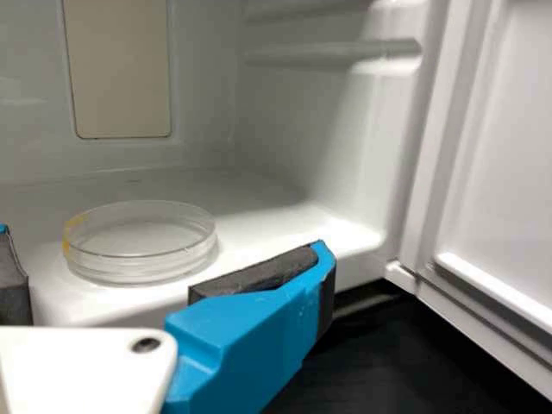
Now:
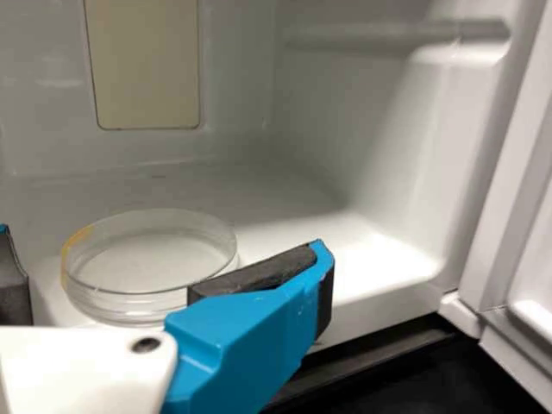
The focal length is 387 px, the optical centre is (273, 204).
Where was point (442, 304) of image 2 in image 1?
[388, 270]
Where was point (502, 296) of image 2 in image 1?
[430, 255]
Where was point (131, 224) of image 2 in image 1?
[119, 215]
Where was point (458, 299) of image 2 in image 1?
[399, 265]
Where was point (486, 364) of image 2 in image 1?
[425, 321]
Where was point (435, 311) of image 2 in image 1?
[383, 277]
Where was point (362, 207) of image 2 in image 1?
[318, 197]
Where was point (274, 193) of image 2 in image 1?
[243, 191]
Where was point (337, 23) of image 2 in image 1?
[292, 42]
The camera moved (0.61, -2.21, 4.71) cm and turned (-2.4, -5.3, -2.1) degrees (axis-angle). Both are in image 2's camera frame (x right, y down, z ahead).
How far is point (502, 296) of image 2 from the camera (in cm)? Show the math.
Match in image 1: (430, 255)
Lens distortion: small
Corrected for the turn = (430, 255) rotated by (2.4, 5.3, 2.1) degrees = (471, 247)
Disparity in y = 247 − 296 = -49 px
Pixels from centre = 247 − 204 = 43 px
Depth = (focal length × move down − pixels from centre × move ahead) / disparity = (387 × (-2.21) − 43 × 4.71) / (-49) = (-855.27 − 202.53) / (-49) = -1057.8 / (-49) = 21.6 cm
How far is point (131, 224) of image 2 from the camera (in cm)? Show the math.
Match in image 1: (119, 215)
Lens distortion: small
Corrected for the turn = (119, 215) rotated by (2.4, 5.3, 2.1) degrees = (159, 194)
Disparity in y = 194 − 224 = -30 px
Pixels from centre = 194 − 204 = -10 px
Depth = (focal length × move down − pixels from centre × move ahead) / disparity = (387 × (-2.21) − (-10) × 4.71) / (-30) = (-855.27 − (-47.1)) / (-30) = -808.17 / (-30) = 26.9 cm
